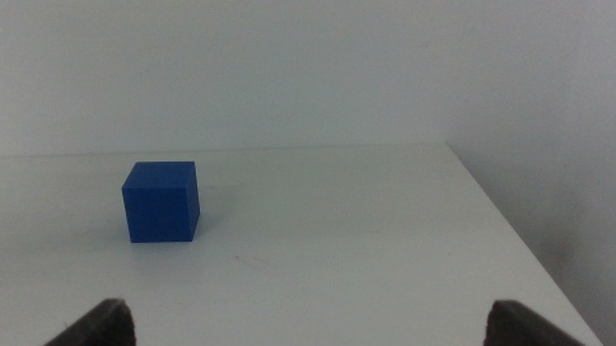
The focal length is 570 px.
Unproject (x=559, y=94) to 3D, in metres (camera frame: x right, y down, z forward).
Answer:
(0.274, -0.085, 0.654)

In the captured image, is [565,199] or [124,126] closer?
[124,126]

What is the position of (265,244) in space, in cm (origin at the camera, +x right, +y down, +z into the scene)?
(-3.5, 5.9, 46.6)

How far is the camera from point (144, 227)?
46.2 cm

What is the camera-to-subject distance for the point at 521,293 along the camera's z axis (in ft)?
1.317

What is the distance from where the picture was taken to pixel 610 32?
0.582 meters

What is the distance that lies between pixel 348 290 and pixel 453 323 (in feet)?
0.243

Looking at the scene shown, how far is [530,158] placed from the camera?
68.4 cm

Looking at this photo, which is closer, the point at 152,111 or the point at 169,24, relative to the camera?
the point at 169,24

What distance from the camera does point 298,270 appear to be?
1.409 feet

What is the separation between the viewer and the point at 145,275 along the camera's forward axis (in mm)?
425

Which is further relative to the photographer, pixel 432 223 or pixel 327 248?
pixel 432 223

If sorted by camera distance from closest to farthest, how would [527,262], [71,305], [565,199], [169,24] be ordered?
[71,305] < [527,262] < [169,24] < [565,199]

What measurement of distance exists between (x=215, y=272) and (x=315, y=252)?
0.262ft

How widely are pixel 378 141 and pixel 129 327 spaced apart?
570mm

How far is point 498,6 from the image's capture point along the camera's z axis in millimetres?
609

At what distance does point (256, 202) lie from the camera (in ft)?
1.754

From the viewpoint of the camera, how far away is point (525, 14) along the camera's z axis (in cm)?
61.4

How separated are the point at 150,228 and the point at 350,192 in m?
0.194

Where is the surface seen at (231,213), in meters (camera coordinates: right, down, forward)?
(-0.070, 0.036, 0.516)

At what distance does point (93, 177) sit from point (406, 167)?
0.328m

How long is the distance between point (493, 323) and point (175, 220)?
0.374 meters

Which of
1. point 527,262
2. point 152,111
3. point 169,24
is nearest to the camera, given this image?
point 527,262
